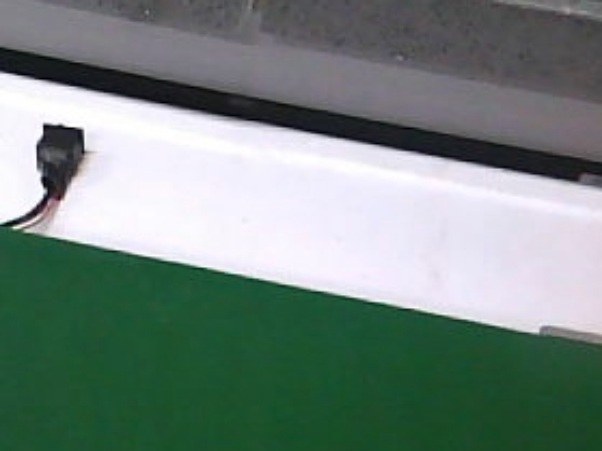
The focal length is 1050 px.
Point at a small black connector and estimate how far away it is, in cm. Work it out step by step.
Location: (61, 145)
Opposite edges: (60, 126), (60, 199)
Span in the image = 199 - 126 = 73 px
True span ~ 3.7 cm
Depth = focal length * true span / span in the image = 1050 * 3.7 / 73 = 53.2 cm
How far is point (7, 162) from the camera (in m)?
0.512
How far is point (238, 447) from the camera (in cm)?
33.8
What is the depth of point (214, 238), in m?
0.487
